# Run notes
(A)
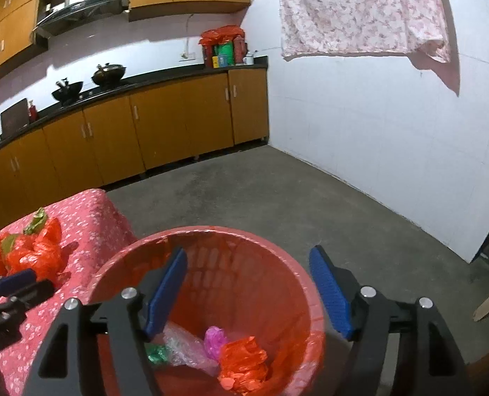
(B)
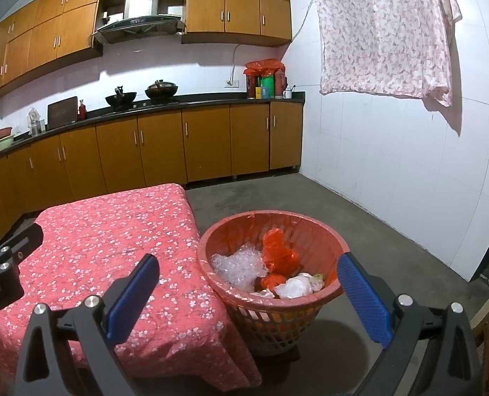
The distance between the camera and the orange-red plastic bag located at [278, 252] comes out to 433 mm.
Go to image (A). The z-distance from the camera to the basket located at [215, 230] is 303 mm.
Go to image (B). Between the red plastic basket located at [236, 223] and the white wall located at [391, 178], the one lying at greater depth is the white wall.
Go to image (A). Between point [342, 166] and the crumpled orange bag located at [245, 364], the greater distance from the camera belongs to point [342, 166].
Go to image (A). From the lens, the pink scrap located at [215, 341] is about 296 mm away.
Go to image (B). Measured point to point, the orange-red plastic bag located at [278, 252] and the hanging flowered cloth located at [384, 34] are 1528 mm apart.
